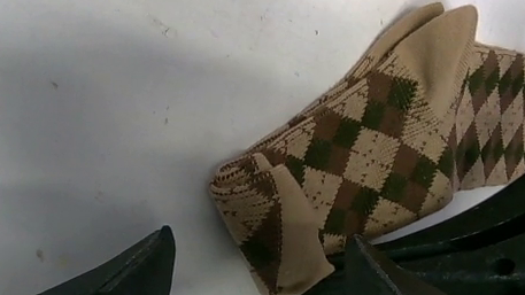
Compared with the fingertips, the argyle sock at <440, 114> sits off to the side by 8.0 cm right.
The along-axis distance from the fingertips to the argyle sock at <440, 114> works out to 7.6 cm.
